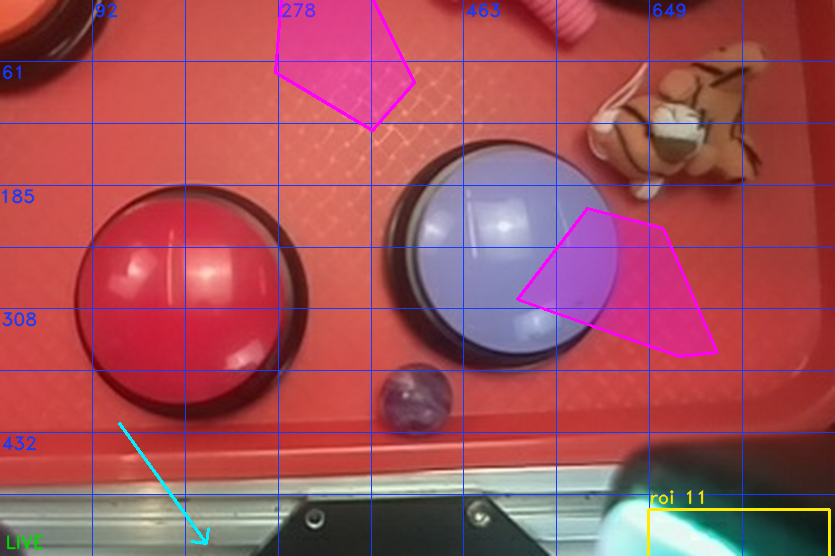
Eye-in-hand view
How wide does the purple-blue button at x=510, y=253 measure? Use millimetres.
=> 82
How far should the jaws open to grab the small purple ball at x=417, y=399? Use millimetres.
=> 26
